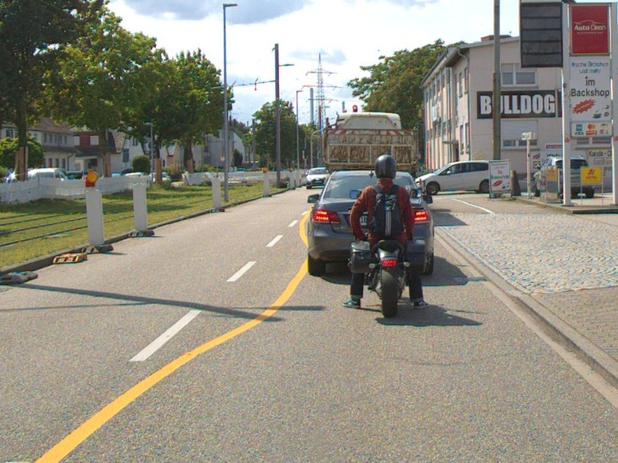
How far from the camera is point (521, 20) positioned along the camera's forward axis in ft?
103

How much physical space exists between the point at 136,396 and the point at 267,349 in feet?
5.67

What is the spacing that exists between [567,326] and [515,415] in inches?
134

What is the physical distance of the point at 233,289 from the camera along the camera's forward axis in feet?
45.0

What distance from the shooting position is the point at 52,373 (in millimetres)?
8458

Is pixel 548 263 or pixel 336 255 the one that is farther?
pixel 548 263

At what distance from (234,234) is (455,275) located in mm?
10363

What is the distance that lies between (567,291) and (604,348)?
152 inches

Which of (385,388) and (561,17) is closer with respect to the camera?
(385,388)

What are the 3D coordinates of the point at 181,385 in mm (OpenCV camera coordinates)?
(-912, 1053, 7711)

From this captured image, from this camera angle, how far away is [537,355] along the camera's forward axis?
8641mm

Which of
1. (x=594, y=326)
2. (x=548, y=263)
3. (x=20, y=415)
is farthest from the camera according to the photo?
(x=548, y=263)

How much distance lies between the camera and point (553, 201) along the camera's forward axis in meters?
34.4

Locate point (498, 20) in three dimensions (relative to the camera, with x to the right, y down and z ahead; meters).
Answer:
(7.84, -8.32, 42.34)

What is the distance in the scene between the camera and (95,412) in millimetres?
6854

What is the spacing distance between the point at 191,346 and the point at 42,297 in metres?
5.29

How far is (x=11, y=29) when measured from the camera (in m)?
44.8

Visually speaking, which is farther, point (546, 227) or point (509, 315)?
point (546, 227)

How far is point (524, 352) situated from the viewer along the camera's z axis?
873cm

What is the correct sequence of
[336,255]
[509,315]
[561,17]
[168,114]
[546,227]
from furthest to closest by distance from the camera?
[168,114] > [561,17] > [546,227] > [336,255] > [509,315]

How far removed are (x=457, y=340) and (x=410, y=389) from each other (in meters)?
2.24

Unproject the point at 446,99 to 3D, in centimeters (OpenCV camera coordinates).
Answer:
(928, -848, 6946)

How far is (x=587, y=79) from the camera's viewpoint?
3140 cm
